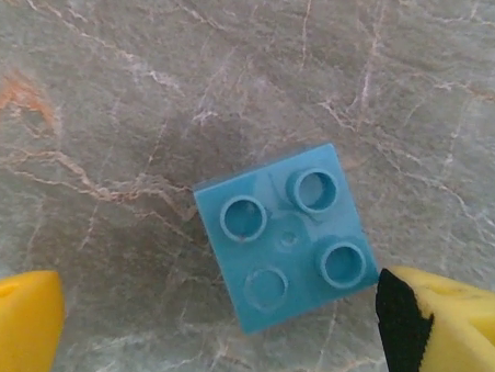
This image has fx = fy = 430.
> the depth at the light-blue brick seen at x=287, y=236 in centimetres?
approx. 9.0 cm
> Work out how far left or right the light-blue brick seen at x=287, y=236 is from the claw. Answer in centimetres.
right 1.5 cm
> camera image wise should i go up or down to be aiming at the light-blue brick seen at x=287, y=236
up
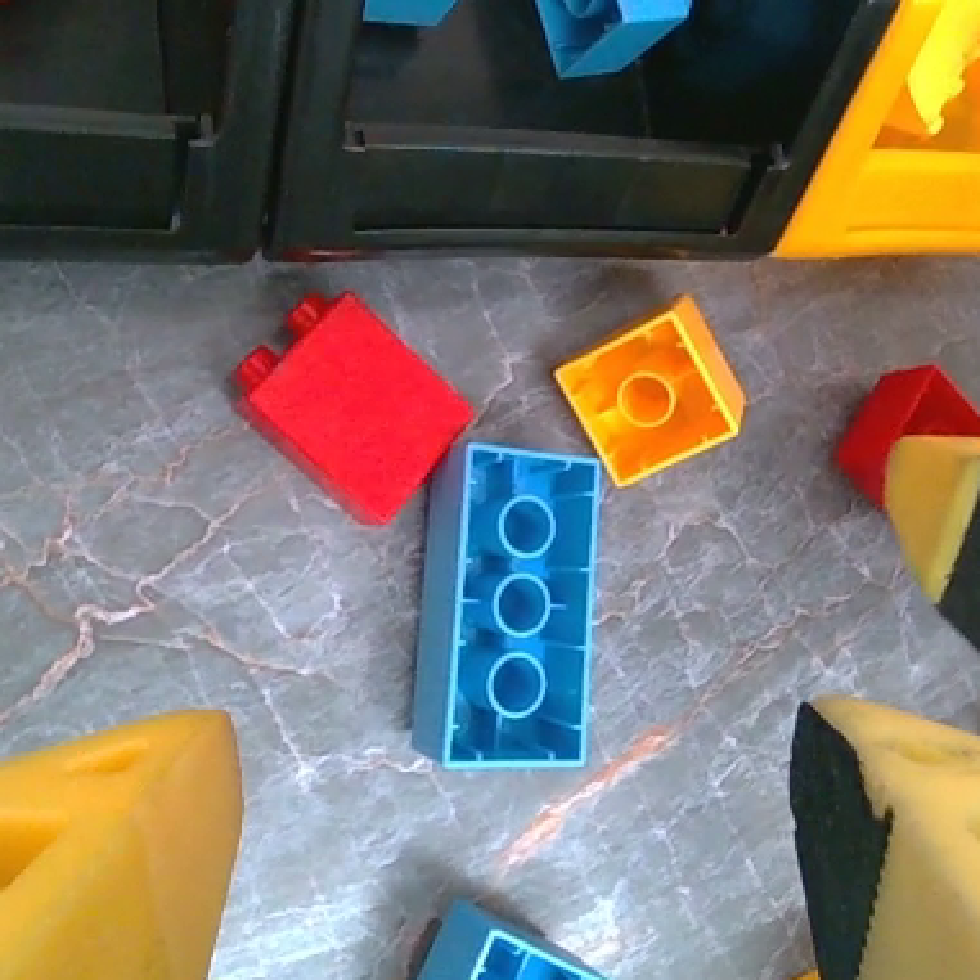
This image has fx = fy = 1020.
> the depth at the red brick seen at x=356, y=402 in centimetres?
approx. 20.7 cm
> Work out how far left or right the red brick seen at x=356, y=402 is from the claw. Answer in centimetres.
left 3.2 cm
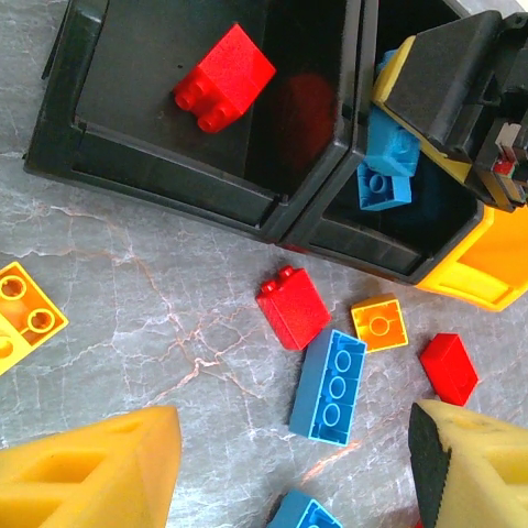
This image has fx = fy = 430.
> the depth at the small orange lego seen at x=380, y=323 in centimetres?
approx. 29.3 cm
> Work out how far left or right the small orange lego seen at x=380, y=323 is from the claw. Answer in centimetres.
right 5.9 cm
